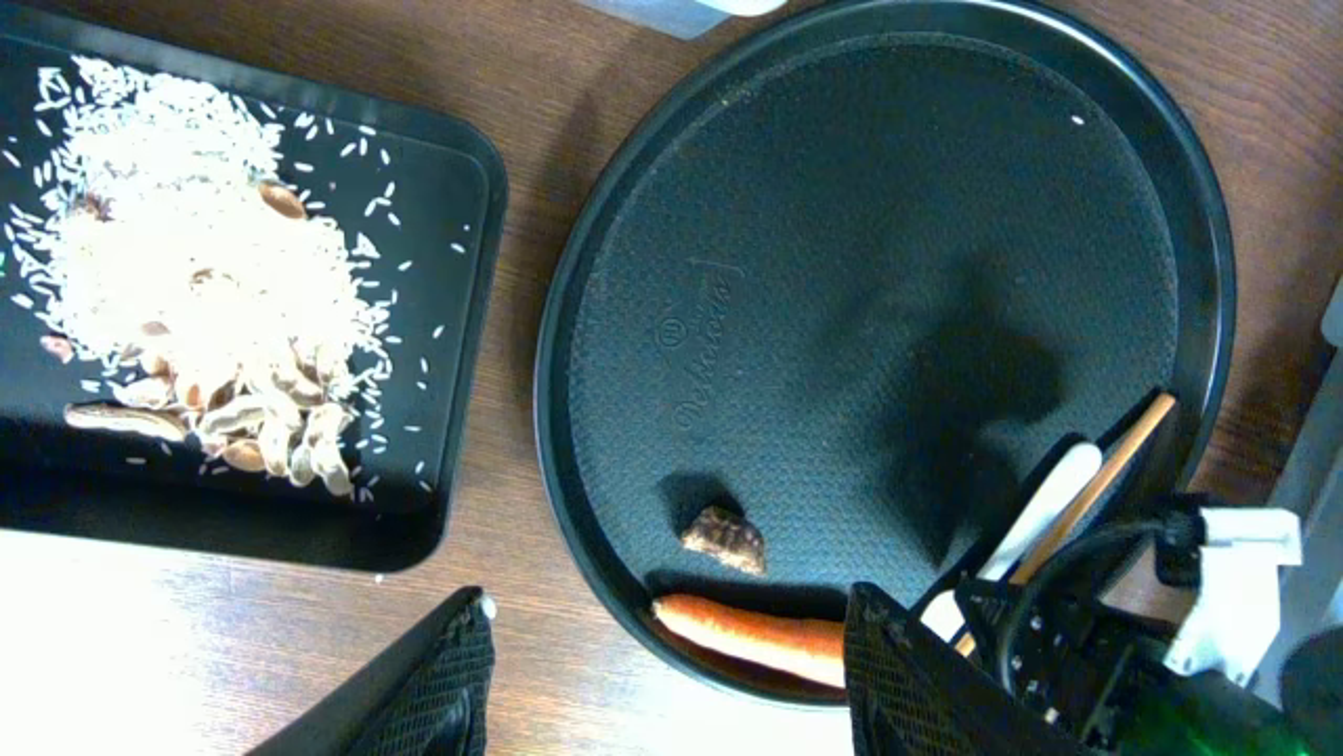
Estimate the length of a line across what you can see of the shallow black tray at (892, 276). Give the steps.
Actual size ≈ 35.0 cm
Opposite edges: (559, 521), (1184, 119)
Size in the image = √((1184 - 559)² + (521 - 119)²) = 743 px
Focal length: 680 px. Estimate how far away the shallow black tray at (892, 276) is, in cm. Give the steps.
Depth = focal length · actual size / size in the image = 680 · 35.0 / 743 = 32.0 cm
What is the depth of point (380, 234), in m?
0.286
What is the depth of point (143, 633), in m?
0.313
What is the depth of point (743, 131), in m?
0.300
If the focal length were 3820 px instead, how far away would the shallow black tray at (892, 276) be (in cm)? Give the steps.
Depth = focal length · actual size / size in the image = 3820 · 35.0 / 743 = 179.9 cm
